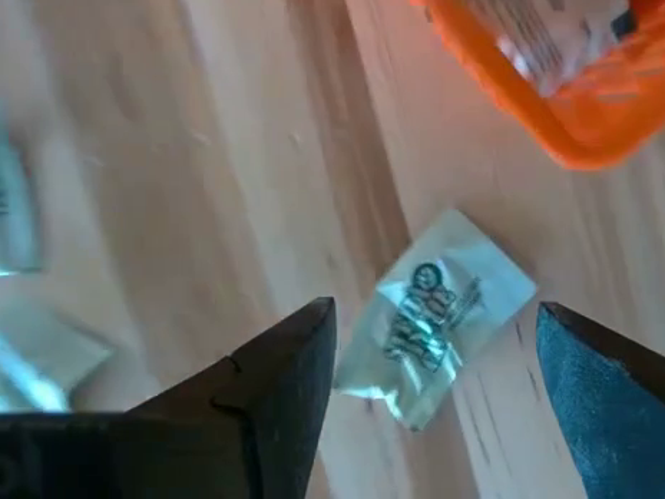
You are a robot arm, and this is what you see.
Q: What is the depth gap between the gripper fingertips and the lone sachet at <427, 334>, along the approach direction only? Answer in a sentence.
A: Along where the gripper points, the separation between its tips and the lone sachet at <427, 334> is 2.2 cm.
